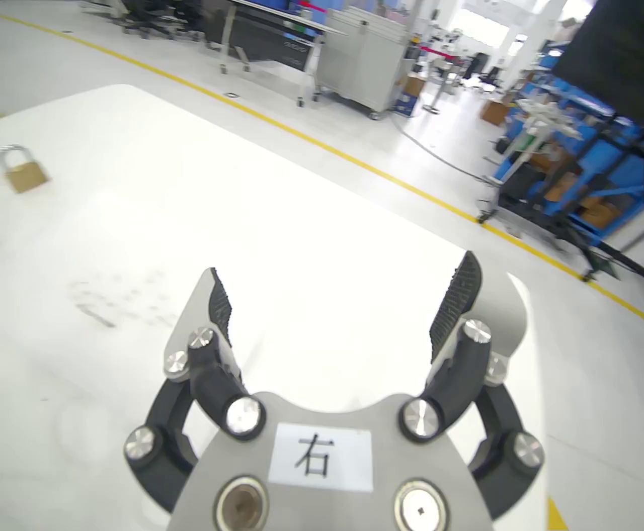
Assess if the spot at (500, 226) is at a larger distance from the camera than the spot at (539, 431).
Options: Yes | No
Yes
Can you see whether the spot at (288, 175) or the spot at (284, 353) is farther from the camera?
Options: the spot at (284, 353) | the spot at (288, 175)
the spot at (288, 175)
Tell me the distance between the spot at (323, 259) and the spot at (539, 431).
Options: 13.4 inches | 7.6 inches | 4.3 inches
13.4 inches
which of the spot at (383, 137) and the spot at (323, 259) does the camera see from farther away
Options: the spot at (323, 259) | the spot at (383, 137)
the spot at (383, 137)
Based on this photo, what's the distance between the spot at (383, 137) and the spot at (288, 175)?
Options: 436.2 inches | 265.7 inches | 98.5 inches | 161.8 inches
98.5 inches
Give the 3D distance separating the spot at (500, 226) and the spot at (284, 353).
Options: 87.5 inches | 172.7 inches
87.5 inches
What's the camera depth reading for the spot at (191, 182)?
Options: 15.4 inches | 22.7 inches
15.4 inches
